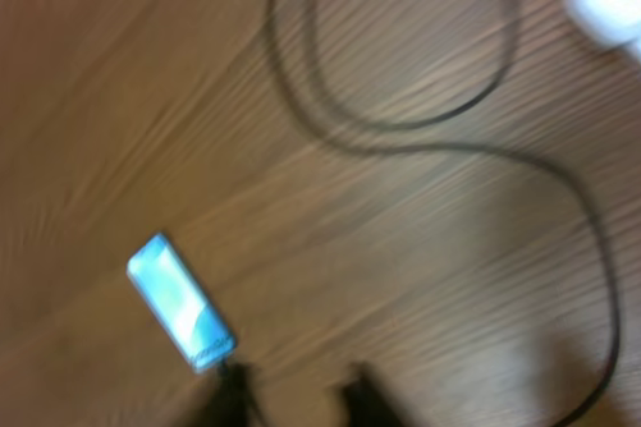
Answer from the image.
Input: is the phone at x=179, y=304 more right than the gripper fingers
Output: No.
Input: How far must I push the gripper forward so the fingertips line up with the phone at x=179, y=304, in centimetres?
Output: 33.6 cm.
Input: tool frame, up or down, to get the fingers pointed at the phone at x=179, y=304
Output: Down.
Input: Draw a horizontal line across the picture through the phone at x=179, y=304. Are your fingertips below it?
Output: Yes.
